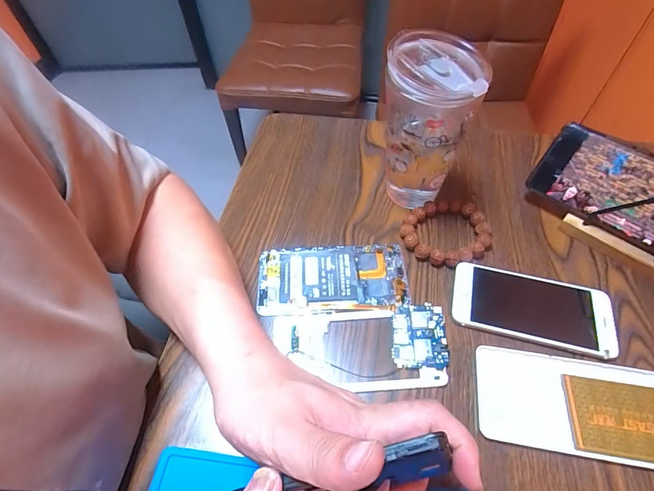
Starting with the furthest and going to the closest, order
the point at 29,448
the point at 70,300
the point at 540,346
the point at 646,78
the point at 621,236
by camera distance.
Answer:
1. the point at 646,78
2. the point at 621,236
3. the point at 540,346
4. the point at 70,300
5. the point at 29,448

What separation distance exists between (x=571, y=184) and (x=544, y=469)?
0.27 m

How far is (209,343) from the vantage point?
0.24 m

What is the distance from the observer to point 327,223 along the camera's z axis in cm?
40.5

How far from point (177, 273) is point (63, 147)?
0.11 m

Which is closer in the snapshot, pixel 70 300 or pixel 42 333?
pixel 42 333

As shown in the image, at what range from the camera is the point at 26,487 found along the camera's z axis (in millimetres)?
186

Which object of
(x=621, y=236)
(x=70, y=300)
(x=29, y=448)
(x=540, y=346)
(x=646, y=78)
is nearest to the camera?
(x=29, y=448)

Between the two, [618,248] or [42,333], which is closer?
[42,333]

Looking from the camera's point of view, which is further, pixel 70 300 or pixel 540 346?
pixel 540 346

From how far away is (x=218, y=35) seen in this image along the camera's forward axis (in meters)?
1.55

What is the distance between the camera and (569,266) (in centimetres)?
36.3

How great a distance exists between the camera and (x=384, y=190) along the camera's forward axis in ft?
1.40

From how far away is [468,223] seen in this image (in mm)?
397

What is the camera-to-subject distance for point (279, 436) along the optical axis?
0.588 ft

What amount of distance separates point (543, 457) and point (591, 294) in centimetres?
15.6

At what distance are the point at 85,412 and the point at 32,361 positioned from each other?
49mm

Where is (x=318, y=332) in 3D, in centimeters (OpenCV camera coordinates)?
(-0.8, 7.7, 33.2)

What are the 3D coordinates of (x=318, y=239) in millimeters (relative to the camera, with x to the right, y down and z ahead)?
(-9, -6, 391)

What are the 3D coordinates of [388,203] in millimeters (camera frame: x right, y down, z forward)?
(69, -48, 420)

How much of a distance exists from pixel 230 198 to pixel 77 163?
19.4 centimetres

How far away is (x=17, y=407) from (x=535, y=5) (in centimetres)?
118.4

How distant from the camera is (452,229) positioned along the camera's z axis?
1.307ft
